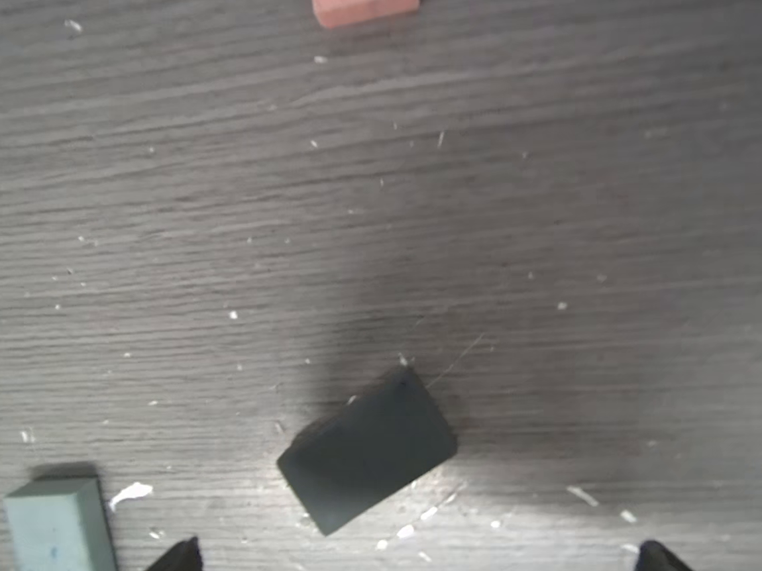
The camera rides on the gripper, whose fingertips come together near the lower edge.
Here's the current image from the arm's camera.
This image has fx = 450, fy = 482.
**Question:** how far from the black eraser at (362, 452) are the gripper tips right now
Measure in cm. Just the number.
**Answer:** 3.2

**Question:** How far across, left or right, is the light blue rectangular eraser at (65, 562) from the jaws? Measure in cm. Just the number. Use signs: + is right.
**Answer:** -10.8

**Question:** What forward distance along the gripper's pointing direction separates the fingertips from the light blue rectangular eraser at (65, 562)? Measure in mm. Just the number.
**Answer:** 23

